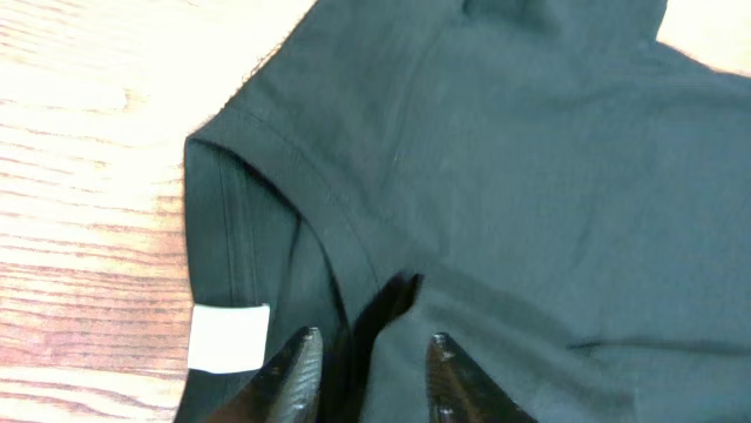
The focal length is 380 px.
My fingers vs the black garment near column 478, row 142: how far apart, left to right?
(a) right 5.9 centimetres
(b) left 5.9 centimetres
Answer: a
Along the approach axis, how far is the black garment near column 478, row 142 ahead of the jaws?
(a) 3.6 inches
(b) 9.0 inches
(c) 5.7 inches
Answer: c
